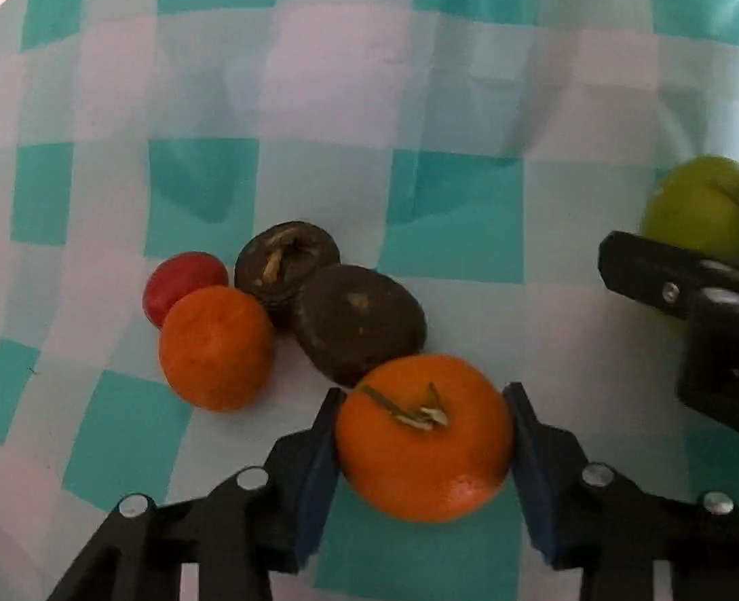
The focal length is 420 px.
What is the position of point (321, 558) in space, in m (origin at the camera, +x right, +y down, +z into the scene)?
(-0.016, 0.073, 0.103)

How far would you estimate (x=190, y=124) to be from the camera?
0.157 metres

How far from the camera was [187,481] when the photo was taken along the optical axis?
0.122 m

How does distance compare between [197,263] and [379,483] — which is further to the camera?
[197,263]

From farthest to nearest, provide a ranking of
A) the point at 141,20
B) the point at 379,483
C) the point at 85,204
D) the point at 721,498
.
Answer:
the point at 85,204 > the point at 141,20 > the point at 379,483 > the point at 721,498

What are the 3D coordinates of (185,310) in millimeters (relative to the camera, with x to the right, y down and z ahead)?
(-57, 3, 121)

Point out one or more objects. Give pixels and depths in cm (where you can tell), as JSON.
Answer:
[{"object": "small red fruit", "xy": [185, 284]}, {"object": "green fruit", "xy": [721, 220]}, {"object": "worktop", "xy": [362, 74], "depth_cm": 14.2}, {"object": "orange", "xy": [424, 437], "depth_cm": 8.9}]

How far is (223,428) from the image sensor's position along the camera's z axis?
0.133m

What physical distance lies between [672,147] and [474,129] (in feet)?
0.269

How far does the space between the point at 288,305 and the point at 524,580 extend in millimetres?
109

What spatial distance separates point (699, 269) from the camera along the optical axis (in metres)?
0.080

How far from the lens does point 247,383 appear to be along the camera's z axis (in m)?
0.122

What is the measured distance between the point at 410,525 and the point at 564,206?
0.418 feet

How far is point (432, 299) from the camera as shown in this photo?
151mm

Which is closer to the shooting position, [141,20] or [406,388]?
[406,388]

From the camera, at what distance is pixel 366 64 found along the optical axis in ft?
0.458

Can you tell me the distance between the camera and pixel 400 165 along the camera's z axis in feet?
0.513

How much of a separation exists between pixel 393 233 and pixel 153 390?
0.114 metres
